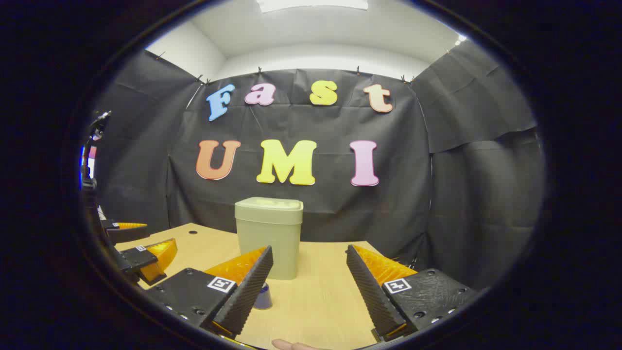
farther item, the bin at 269,233 vs point 387,251	point 387,251
more remote of point 307,65 and point 404,118	point 307,65
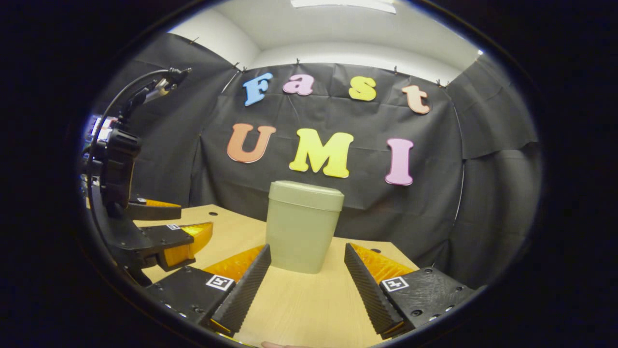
farther item, point 278,251 vs point 186,173	point 186,173
more remote of the garbage bin at 302,226 and point 413,82	point 413,82
